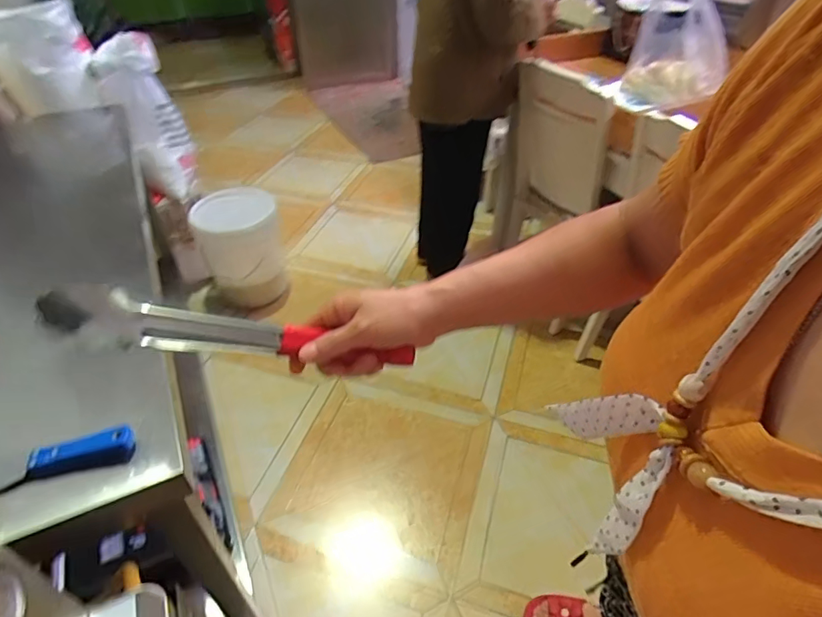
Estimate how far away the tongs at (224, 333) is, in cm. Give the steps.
Endpoints: (43, 294), (411, 365)
Actual span ≈ 31.4 cm
Apparent span = √((411 − 43)² + (365 − 294)²) = 375 px
Focal length ≈ 480 px
Depth = focal length × actual span ÷ apparent span = 480 × 31.4 ÷ 375 = 40.2 cm
